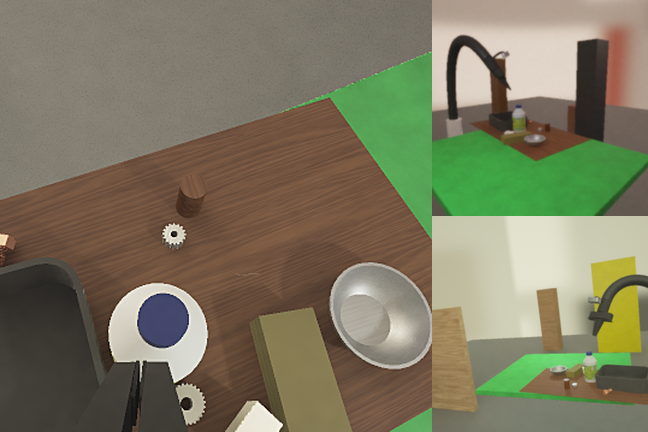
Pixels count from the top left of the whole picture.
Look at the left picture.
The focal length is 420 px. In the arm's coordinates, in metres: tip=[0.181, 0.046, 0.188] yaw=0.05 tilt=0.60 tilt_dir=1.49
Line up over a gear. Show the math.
Gear: pixel (194, 400)
Where the gripper would land, going straight down: (133, 394)
Gap right in the picture ≈ 0.050 m
Gap up in the picture ≈ -0.005 m
Picture right, in the arm's axes = (cos(yaw), sin(yaw)) = (cos(0.05), sin(0.05)) = (0.999, 0.050)
Picture up, in the arm's axes = (-sin(yaw), cos(yaw)) = (-0.050, 0.999)
Move = gap right × picture right + gap up × picture up = 0.050 × (0.999, 0.050) + (-0.005) × (-0.050, 0.999) = (0.050, -0.002) m
Target = tip + move = (0.181, 0.046) + (0.050, -0.002) = (0.231, 0.044) m
Distance to move = √(0.050² + (-0.002)²) = 0.050 m
Already lined up (within 0.02 m)? 0.050 ≥ 0.02, so no
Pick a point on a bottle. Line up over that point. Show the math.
Bottle: pixel (159, 329)
Where the gripper would land, going straight down: (133, 394)
Gap right in the picture ≈ 0.011 m
Gap up in the picture ≈ 0.029 m
Picture right, in the arm's axes = (cos(yaw), sin(yaw)) = (cos(0.05), sin(0.05)) = (0.999, 0.050)
Picture up, in the arm's axes = (-sin(yaw), cos(yaw)) = (-0.050, 0.999)
Move = gap right × picture right + gap up × picture up = 0.011 × (0.999, 0.050) + 0.029 × (-0.050, 0.999) = (0.010, 0.030) m
Target = tip + move = (0.181, 0.046) + (0.010, 0.030) = (0.191, 0.076) m
Distance to move = √(0.010² + 0.030²) = 0.032 m
Already lined up (within 0.02 m)? 0.032 ≥ 0.02, so no
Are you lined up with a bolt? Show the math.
Bolt: pixel (0, 249)
Where the gripper would land, going straight down: (133, 394)
Gap right in the picture ≈ -0.127 m
Gap up in the picture ≈ 0.124 m
Picture right, in the arm's axes = (cos(yaw), sin(yaw)) = (cos(0.05), sin(0.05)) = (0.999, 0.050)
Picture up, in the arm's axes = (-sin(yaw), cos(yaw)) = (-0.050, 0.999)
Move = gap right × picture right + gap up × picture up = -0.127 × (0.999, 0.050) + 0.124 × (-0.050, 0.999) = (-0.133, 0.118) m
Target = tip + move = (0.181, 0.046) + (-0.133, 0.118) = (0.048, 0.164) m
Distance to move = √((-0.133)² + 0.118²) = 0.178 m
Lined up (within 0.02 m)? 0.178 ≥ 0.02, so no
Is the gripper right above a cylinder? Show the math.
Cylinder: pixel (190, 195)
Where the gripper would land, going straight down: (133, 394)
Gap right in the picture ≈ 0.049 m
Gap up in the picture ≈ 0.170 m
Picture right, in the arm's axes = (cos(yaw), sin(yaw)) = (cos(0.05), sin(0.05)) = (0.999, 0.050)
Picture up, in the arm's axes = (-sin(yaw), cos(yaw)) = (-0.050, 0.999)
Move = gap right × picture right + gap up × picture up = 0.049 × (0.999, 0.050) + 0.170 × (-0.050, 0.999) = (0.040, 0.172) m
Target = tip + move = (0.181, 0.046) + (0.040, 0.172) = (0.221, 0.218) m
Distance to move = √(0.040² + 0.172²) = 0.177 m
Lined up (within 0.02 m)? 0.177 ≥ 0.02, so no
